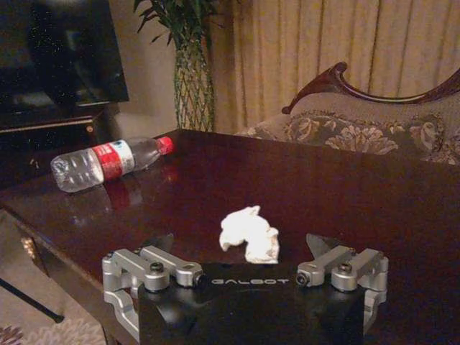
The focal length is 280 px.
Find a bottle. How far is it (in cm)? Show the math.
Position in the image: (82, 169)
Endpoints: (54, 177), (171, 141)
Apparent size = √((171 − 54)² + (177 − 141)²) = 122 px
Real size ≈ 20.8 cm
Depth = focal length × real size / apparent size = 280 × 20.8 / 122 = 47.7 cm
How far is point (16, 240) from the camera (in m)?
1.760
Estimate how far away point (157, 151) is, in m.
0.528
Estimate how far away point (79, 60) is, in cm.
201.0
